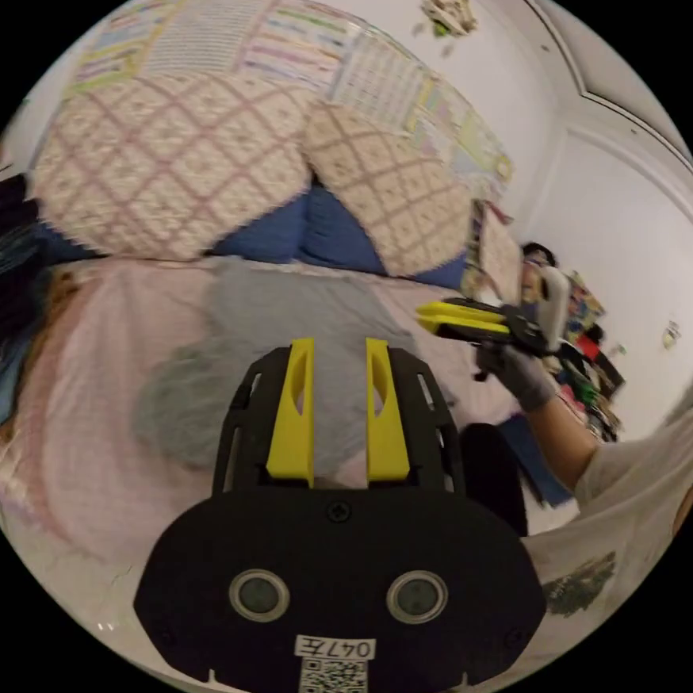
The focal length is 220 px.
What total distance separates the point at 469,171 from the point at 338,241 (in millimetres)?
1540

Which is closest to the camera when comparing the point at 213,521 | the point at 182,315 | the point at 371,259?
the point at 213,521

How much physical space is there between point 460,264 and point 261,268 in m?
1.11

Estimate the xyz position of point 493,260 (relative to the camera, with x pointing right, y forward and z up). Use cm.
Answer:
(109.3, 136.9, 62.9)

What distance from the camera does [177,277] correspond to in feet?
1.55

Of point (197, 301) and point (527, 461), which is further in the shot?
point (527, 461)

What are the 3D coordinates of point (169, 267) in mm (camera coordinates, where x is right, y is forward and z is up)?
(-511, 496, 225)

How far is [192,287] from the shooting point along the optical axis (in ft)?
1.54

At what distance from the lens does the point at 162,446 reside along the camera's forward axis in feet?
0.74

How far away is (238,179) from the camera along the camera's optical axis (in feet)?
1.65

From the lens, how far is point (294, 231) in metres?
0.72

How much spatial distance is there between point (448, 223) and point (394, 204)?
408 mm

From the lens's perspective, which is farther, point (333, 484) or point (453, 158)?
point (453, 158)

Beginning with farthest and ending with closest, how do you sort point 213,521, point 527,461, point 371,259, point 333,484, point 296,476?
point 527,461 → point 371,259 → point 333,484 → point 296,476 → point 213,521

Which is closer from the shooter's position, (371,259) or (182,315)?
(182,315)

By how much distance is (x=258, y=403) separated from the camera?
81 millimetres

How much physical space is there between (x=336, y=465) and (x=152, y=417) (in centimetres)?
29.3

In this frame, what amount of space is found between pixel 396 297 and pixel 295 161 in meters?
0.63

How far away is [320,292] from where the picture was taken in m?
0.67

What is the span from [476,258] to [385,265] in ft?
2.90

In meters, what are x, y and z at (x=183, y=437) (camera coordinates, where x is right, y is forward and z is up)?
(-0.231, 0.251, -0.130)

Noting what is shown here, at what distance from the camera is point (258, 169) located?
526 millimetres

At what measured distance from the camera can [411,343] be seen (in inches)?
24.53
